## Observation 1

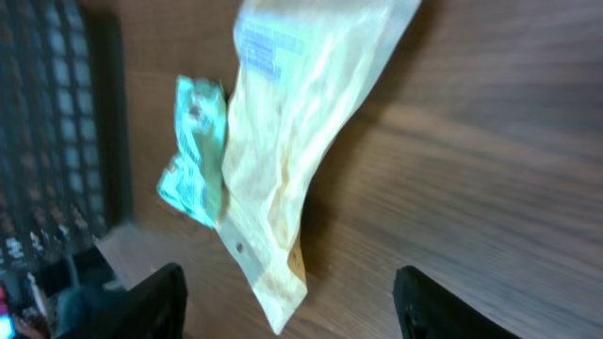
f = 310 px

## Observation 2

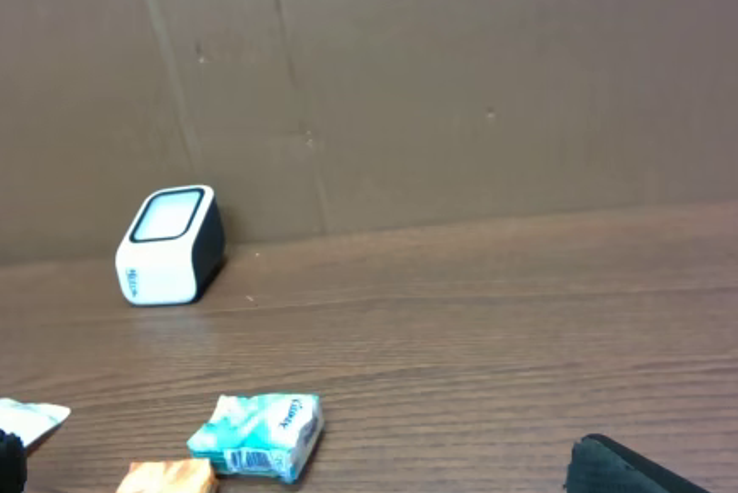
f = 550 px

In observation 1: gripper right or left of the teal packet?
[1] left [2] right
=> 2
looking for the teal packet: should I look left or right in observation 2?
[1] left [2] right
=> 1
